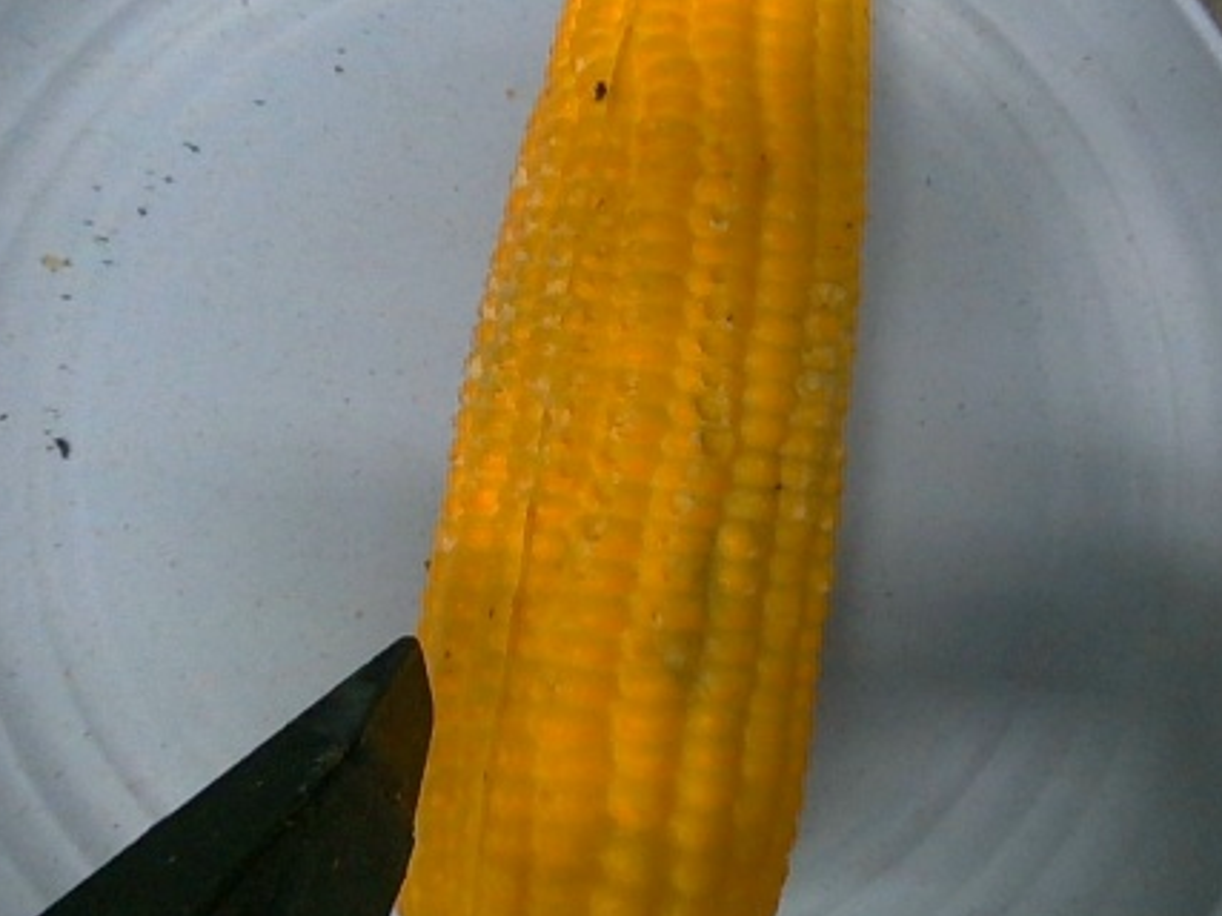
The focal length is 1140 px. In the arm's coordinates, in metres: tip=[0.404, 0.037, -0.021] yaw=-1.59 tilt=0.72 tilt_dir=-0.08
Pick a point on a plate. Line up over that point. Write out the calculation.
Plate: at (210, 24)
Where the gripper would land: (825, 659)
Error right in the image ≈ -0.092 m
Error up in the image ≈ 0.092 m
Image right, in the arm's axes = (cos(yaw), sin(yaw)) = (cos(-1.59), sin(-1.59)) = (-0.019, -1.000)
Image up, in the arm's axes = (-sin(yaw), cos(yaw)) = (1.000, -0.019)
Move = error right × image right + error up × image up = -0.092 × (-0.019, -1.000) + 0.092 × (1.000, -0.019) = (0.094, 0.090) m
Goal = tip + move = (0.404, 0.037) + (0.094, 0.090) = (0.498, 0.127) m
Distance to move = √(0.094² + 0.090²) = 0.130 m
Already lined up (within 0.02 m)? 0.130 ≥ 0.02, so no
